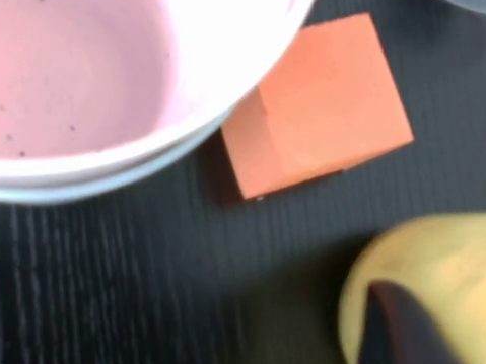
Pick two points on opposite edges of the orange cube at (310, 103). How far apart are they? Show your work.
Real size ≈ 4.6 cm
Endpoints: (222, 135), (392, 74)
Size in the image = √((392 - 222)² + (135 - 74)²) = 181 px
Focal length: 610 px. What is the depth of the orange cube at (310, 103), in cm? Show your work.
Depth = focal length × real size / size in the image = 610 × 4.6 / 181 = 15.5 cm
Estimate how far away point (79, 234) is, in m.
0.161
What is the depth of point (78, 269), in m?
0.159
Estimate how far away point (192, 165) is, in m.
0.172
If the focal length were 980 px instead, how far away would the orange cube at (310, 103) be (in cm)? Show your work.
Depth = focal length × real size / size in the image = 980 × 4.6 / 181 = 24.9 cm
